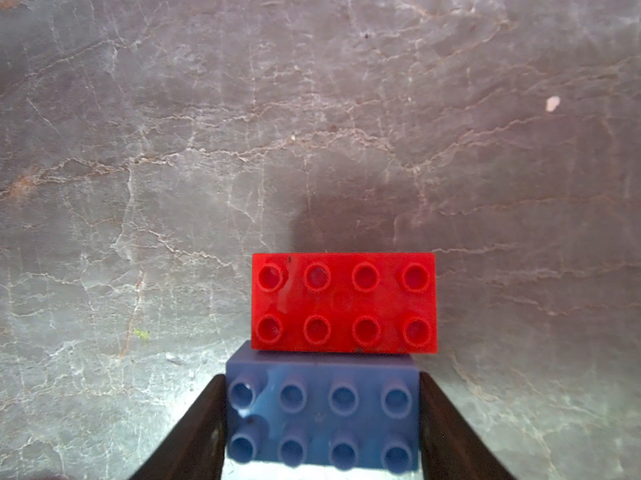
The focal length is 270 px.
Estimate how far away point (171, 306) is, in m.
0.137
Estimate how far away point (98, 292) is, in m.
0.140
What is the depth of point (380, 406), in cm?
8.4
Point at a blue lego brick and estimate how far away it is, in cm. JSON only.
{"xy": [322, 415], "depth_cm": 8.5}
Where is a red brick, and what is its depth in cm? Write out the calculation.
Position in the image: (343, 301)
Edges: (252, 303), (436, 303)
Span in the image = 436 − 252 = 184 px
Actual span ≈ 6.3 cm
Depth = focal length × actual span / span in the image = 270 × 6.3 / 184 = 9.2 cm
